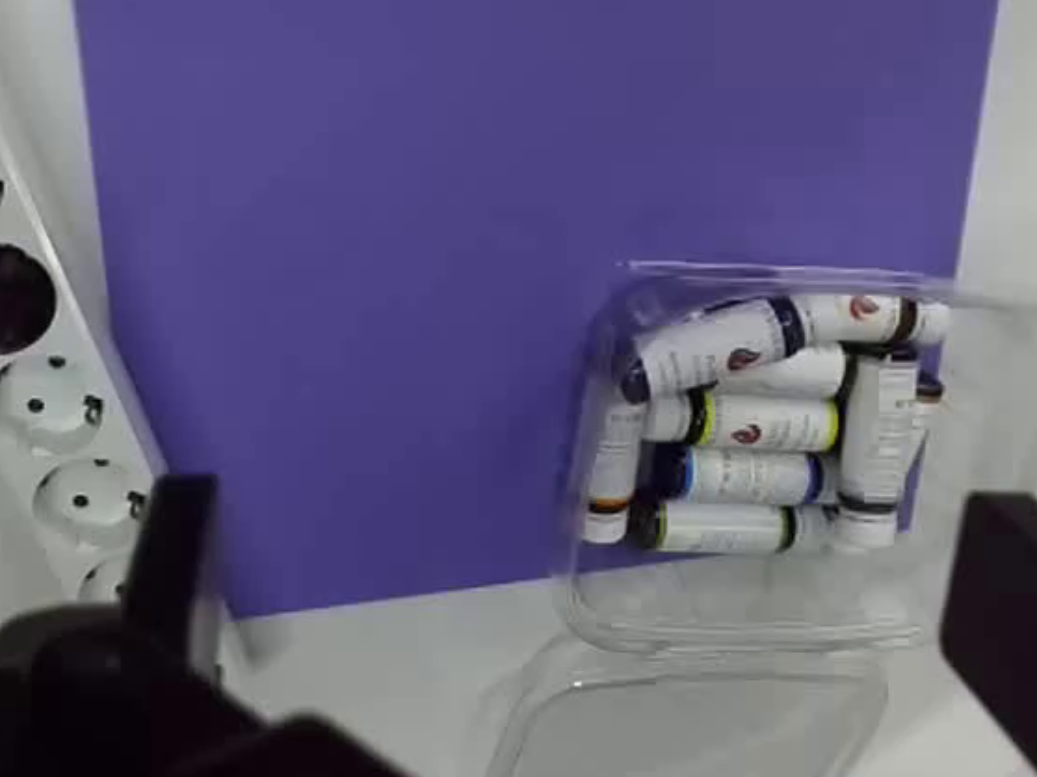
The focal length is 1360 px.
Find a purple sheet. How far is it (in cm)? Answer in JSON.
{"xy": [415, 131], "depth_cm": 47.4}
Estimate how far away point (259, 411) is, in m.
0.514
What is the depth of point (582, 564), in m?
0.568
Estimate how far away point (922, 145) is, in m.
0.510
